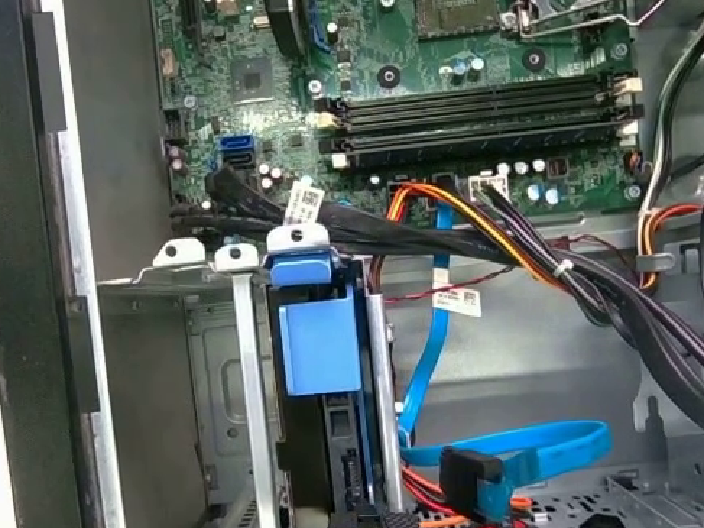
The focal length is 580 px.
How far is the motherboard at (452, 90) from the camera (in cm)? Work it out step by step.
Real size ~ 24.1 cm
Edges: (161, 90), (638, 90)
Size in the image = 638 - 161 = 477 px
Depth = focal length * real size / size in the image = 580 * 24.1 / 477 = 29.3 cm
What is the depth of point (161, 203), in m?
0.277
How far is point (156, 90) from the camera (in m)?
0.295
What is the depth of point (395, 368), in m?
0.322
